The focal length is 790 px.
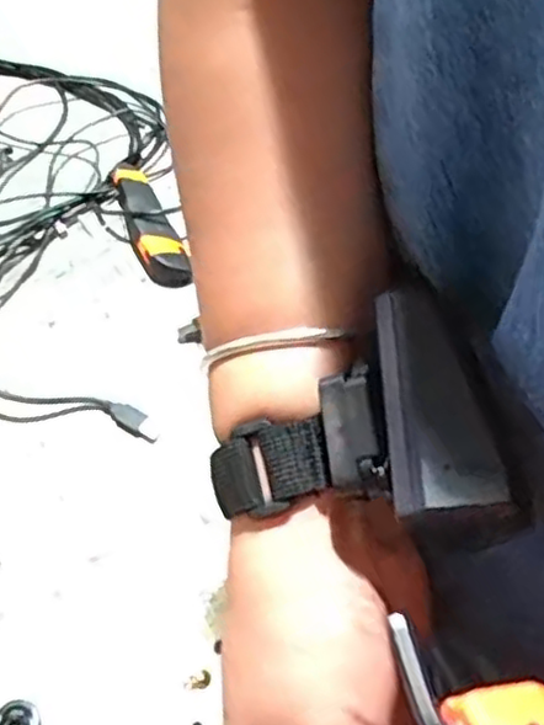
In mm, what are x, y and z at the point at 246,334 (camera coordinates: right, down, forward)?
(-8, -9, 250)

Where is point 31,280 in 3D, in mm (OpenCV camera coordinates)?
(-206, -70, 664)

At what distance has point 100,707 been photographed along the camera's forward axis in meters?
0.45

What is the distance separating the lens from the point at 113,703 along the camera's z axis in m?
0.45

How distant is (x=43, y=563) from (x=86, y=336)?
186 mm

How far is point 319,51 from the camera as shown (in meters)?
0.25

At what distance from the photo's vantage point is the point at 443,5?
199 millimetres

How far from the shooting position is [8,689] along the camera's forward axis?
45.5cm

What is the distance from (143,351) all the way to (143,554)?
6.56 inches

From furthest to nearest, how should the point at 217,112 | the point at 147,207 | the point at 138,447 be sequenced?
the point at 147,207
the point at 138,447
the point at 217,112

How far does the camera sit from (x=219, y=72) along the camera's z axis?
243 mm

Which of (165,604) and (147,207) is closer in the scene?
(165,604)

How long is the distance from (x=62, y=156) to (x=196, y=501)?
0.40m

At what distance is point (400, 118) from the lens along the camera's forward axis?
23.0 centimetres

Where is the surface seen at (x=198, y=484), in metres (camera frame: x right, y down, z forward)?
(-0.049, 0.081, 0.538)

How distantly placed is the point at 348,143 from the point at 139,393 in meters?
0.37

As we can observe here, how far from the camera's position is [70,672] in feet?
1.52

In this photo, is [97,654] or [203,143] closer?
[203,143]

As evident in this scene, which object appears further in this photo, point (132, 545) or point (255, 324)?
point (132, 545)

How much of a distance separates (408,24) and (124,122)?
0.62m

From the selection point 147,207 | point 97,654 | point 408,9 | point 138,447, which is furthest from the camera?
point 147,207

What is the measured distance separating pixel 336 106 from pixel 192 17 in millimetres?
55

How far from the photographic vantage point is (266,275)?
24.8 centimetres
